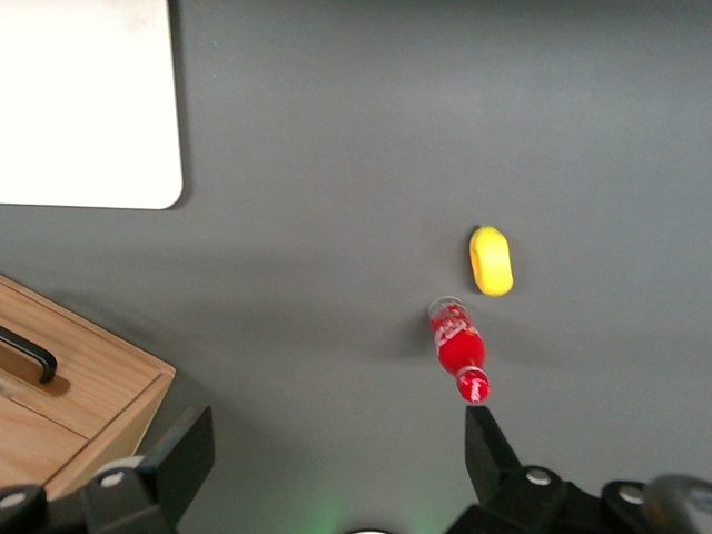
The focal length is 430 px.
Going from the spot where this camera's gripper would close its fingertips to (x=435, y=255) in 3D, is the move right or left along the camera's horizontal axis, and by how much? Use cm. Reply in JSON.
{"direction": "right", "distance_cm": 10.3}

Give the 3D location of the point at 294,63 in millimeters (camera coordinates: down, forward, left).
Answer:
(-232, 486, 76)

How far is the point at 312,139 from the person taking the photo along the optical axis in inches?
20.03

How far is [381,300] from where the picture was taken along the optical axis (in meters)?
0.562

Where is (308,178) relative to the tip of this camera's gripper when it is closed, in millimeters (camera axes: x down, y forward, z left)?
(-161, 367, 54)

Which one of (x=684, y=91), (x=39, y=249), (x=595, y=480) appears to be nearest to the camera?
(x=684, y=91)

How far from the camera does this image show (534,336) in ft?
1.866

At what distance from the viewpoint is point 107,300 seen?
57.6 cm

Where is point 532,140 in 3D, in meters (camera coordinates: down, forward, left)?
(-0.149, 0.500, -0.200)

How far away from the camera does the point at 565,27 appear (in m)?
0.467

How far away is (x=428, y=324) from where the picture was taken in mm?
569

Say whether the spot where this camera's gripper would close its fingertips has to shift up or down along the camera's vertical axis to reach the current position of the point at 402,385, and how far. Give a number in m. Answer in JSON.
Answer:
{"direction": "down", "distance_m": 0.111}

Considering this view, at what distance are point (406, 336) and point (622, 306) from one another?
0.928 feet

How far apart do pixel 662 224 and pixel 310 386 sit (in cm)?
49.9

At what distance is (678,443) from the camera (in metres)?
0.607

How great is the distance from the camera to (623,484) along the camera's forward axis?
9.3 centimetres

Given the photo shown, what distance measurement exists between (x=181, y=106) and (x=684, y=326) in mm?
693

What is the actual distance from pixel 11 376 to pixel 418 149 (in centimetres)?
51.3

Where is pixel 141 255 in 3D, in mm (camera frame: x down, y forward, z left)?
(-16, 556, 286)

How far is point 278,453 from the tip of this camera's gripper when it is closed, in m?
0.541

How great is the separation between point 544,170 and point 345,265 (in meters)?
0.267

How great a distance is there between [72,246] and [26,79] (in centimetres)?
20.2

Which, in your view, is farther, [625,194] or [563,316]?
[563,316]

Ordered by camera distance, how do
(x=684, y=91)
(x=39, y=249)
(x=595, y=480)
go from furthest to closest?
(x=595, y=480)
(x=39, y=249)
(x=684, y=91)

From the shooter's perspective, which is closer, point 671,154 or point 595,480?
point 671,154

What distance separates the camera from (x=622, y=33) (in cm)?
46.7

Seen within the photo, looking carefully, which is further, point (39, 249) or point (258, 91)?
point (39, 249)
